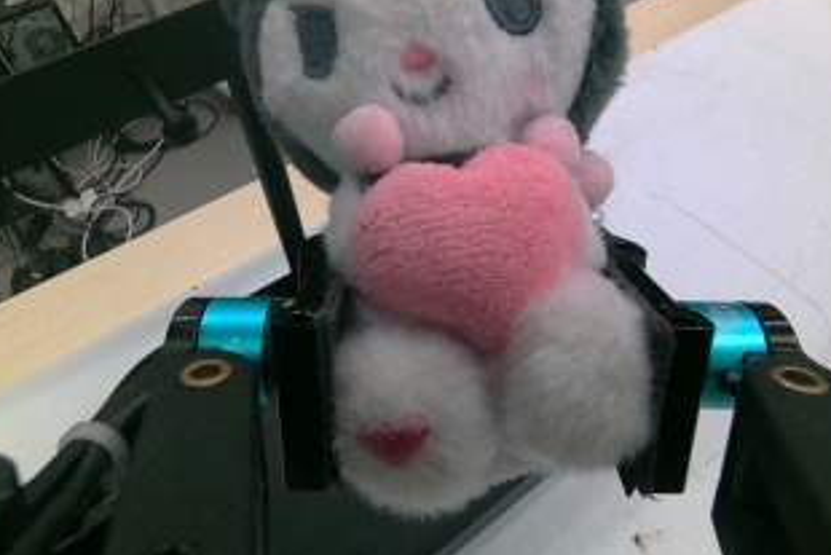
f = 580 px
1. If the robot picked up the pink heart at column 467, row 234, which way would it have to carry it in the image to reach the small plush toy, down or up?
up
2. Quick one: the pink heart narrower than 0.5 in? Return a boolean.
false
